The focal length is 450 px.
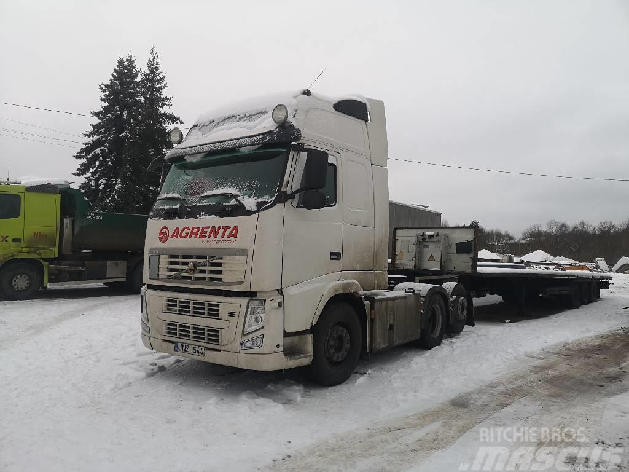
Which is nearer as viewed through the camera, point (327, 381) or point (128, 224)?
point (327, 381)

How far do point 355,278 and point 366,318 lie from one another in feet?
1.77

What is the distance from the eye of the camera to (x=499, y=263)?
15711 mm

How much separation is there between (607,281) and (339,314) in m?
13.8

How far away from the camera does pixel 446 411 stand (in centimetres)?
482

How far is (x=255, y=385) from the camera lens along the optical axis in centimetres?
554

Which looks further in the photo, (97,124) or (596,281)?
(97,124)

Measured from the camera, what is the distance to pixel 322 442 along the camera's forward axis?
4078 mm

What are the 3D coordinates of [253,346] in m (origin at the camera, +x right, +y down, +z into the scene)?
(-0.64, 1.17, 4.78)

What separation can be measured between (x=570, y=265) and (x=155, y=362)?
35.8 metres

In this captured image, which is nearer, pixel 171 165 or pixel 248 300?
pixel 248 300

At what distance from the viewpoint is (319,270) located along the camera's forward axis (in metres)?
5.37

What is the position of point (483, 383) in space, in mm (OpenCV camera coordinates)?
(2164, 1896, 5805)

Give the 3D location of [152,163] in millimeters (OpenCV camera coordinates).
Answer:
(-2345, -1045, 6551)

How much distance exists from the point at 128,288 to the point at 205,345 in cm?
1026

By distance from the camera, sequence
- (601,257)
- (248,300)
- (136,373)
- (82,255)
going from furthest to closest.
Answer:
(601,257)
(82,255)
(136,373)
(248,300)

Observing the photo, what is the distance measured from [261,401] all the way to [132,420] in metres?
1.31

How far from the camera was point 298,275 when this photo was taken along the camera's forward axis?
5.10m

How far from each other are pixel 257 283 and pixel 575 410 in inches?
144

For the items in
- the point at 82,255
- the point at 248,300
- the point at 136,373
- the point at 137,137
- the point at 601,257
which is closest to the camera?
the point at 248,300

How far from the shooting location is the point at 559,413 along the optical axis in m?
4.76

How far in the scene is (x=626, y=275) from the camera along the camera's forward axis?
34281mm

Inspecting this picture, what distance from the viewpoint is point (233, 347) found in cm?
484
